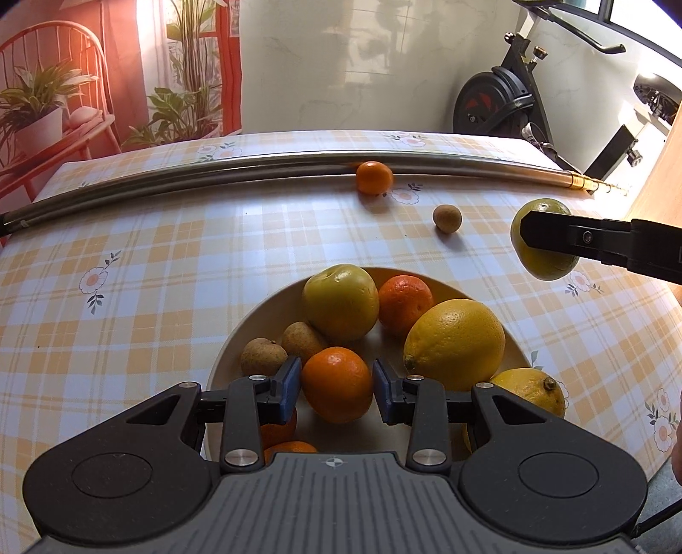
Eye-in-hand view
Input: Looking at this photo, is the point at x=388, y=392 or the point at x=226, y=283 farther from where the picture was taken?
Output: the point at x=226, y=283
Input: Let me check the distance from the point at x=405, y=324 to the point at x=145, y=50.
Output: 96.5 cm
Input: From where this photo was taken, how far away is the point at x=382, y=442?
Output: 16.7 cm
